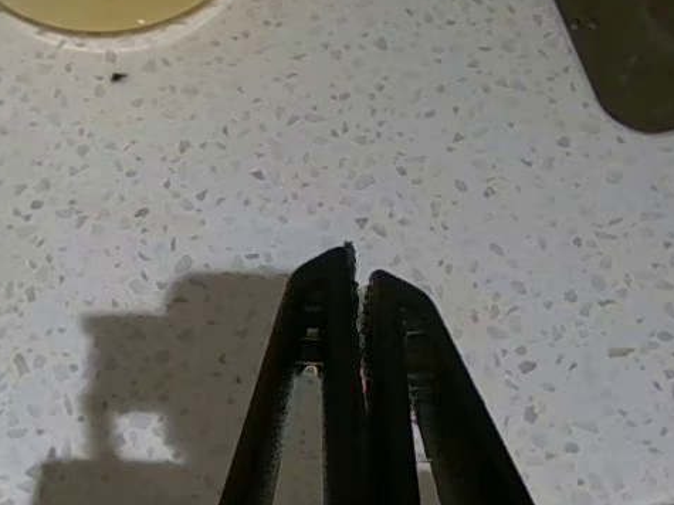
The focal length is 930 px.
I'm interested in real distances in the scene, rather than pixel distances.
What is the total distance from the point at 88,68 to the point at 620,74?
0.16m

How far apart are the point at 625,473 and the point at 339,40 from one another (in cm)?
14.8

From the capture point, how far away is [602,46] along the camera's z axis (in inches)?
11.28

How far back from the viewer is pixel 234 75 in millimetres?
279

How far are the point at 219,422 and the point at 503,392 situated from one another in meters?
0.08

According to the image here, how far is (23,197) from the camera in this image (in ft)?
0.86

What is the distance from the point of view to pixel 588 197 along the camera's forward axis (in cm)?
26.8

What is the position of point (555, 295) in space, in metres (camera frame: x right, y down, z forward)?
(0.059, 0.012, 0.256)

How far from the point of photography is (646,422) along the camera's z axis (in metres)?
0.24

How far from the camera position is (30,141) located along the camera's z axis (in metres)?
0.27

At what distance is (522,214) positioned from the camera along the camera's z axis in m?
0.27

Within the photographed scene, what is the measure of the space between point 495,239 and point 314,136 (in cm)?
6.0

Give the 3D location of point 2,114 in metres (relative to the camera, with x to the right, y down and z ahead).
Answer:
(-0.100, -0.041, 0.271)

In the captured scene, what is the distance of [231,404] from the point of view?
24.2 centimetres

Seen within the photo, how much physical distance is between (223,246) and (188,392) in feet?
0.14

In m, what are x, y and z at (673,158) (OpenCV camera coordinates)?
(0.095, -0.026, 0.274)

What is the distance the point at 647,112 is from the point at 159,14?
14.6 cm

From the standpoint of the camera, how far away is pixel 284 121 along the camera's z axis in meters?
0.27
